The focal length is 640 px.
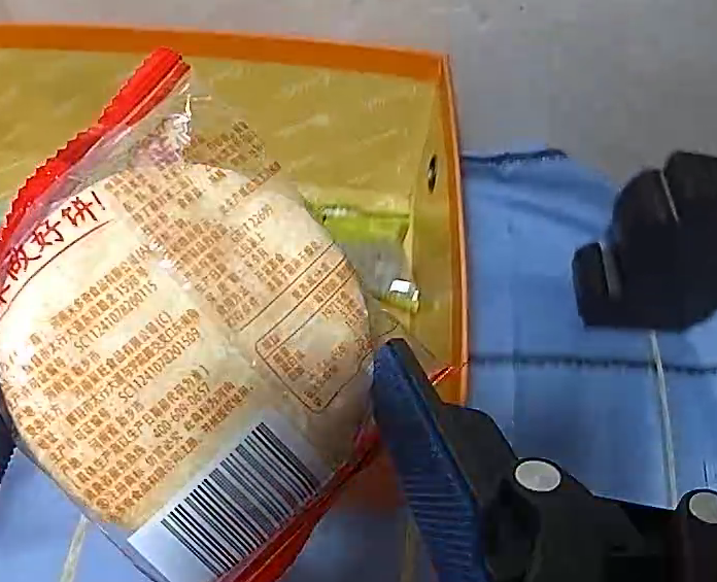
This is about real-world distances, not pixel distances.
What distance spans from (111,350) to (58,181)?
0.032m

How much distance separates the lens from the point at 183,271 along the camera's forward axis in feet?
0.342

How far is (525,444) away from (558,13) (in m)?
0.224

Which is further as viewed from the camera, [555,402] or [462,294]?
[555,402]

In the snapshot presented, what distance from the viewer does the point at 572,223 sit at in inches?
16.02

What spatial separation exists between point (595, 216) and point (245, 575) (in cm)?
36.0

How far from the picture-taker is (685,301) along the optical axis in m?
0.350

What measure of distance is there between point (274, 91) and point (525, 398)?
0.736 feet

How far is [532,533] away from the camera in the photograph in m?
0.076

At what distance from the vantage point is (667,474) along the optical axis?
12.65 inches

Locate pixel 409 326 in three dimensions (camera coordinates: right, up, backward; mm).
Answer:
(27, -19, -333)

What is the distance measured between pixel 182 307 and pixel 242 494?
1.34 inches

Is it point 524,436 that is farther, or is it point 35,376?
point 524,436

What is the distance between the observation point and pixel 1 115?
36.9cm

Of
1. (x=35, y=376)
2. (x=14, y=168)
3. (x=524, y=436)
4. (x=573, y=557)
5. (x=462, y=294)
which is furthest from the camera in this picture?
(x=14, y=168)

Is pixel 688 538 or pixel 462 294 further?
pixel 462 294

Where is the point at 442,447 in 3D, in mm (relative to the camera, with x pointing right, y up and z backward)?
(13, -22, -89)

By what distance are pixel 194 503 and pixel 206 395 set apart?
0.062ft

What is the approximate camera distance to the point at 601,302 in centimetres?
35.7

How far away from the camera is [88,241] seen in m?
0.096

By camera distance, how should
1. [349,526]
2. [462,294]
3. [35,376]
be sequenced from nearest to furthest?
[35,376] < [462,294] < [349,526]

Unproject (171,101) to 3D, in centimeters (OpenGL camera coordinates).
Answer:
(-3.8, 3.9, -12.2)

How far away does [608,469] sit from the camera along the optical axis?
322mm
